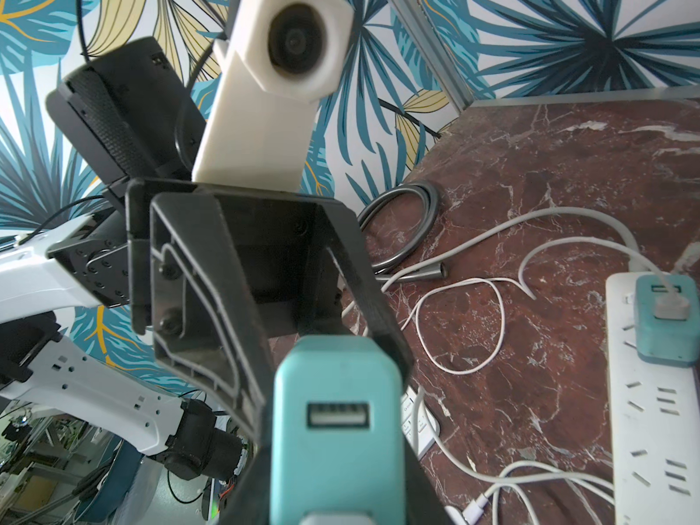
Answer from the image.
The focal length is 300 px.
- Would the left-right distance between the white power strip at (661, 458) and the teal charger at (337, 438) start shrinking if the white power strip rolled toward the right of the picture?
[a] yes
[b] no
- b
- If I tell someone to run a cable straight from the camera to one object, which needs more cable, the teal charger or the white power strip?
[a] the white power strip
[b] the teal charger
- a
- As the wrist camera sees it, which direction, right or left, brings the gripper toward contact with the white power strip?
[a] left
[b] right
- b
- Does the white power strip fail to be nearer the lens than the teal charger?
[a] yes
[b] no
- a
